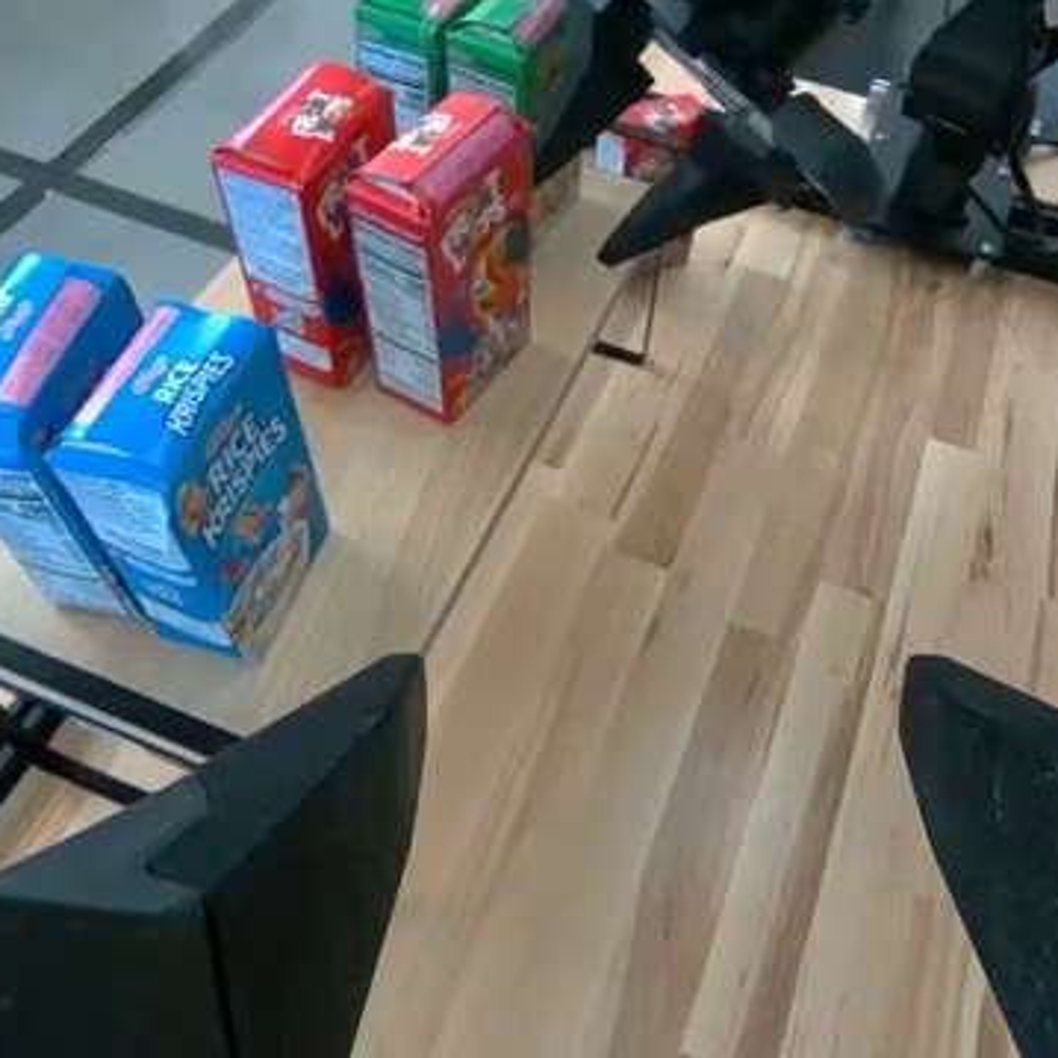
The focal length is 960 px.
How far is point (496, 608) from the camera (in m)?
0.57
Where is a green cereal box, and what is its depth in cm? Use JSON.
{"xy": [529, 51], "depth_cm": 42.2}
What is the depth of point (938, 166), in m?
0.73
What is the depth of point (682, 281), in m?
0.74
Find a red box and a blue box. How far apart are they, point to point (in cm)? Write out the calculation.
Red box: pixel (443, 190), depth ≈ 36.0 cm
Blue box: pixel (4, 384), depth ≈ 29.3 cm
Offset in the image plane ≈ 15.1 cm
Depth offset = 36.0 - 29.3 = 6.7 cm
Distance = √(offset in the image plane² + depth offset²) = √(15.1² + 6.7²) = 16.5 cm
